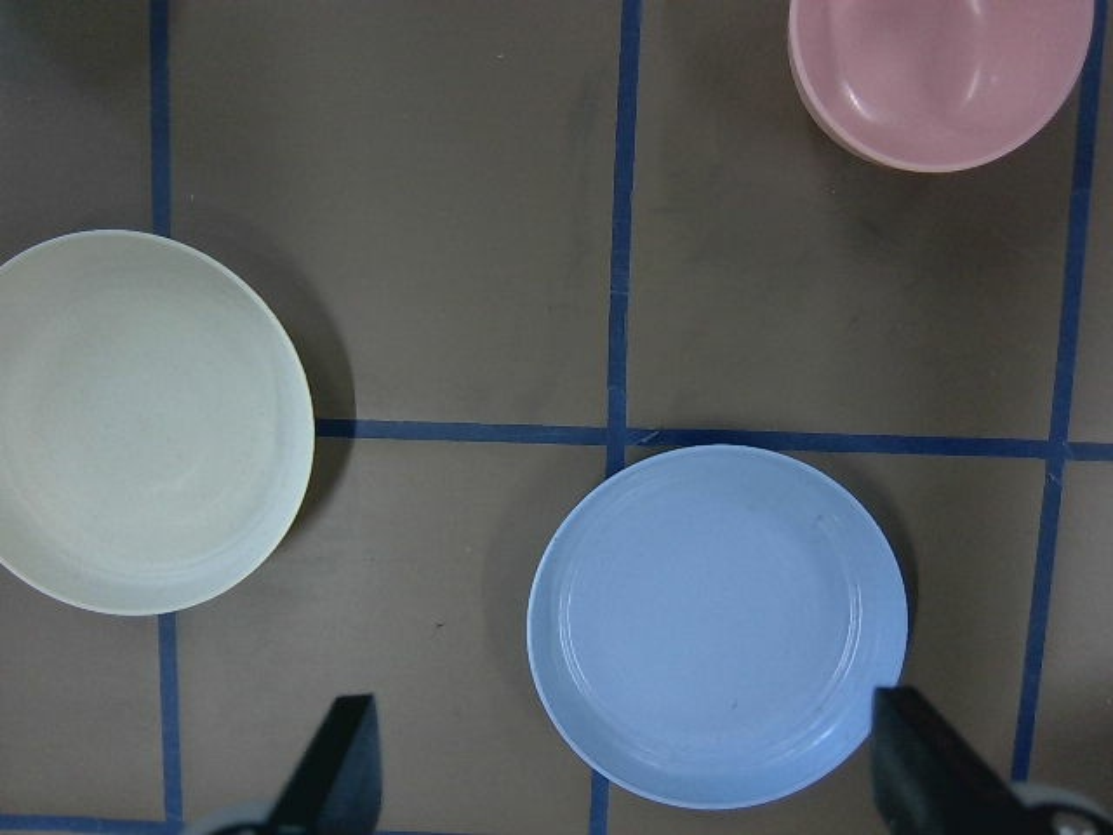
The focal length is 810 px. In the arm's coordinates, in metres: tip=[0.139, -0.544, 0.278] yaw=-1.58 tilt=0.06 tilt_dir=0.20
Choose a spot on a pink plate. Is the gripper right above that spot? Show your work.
Pink plate: at (922, 86)
Spot straight below the gripper: (591, 501)
Error right in the image ≈ 0.171 m
Error up in the image ≈ 0.208 m
Image right, in the arm's axes = (cos(yaw), sin(yaw)) = (cos(-1.58), sin(-1.58)) = (-0.009, -1.000)
Image up, in the arm's axes = (-sin(yaw), cos(yaw)) = (1.000, -0.009)
Move = error right × image right + error up × image up = 0.171 × (-0.009, -1.000) + 0.208 × (1.000, -0.009) = (0.206, -0.173) m
Target = tip + move = (0.139, -0.544) + (0.206, -0.173) = (0.345, -0.717) m
Distance to move = √(0.206² + (-0.173)²) = 0.269 m
Lined up (within 0.02 m)? 0.269 ≥ 0.02, so no
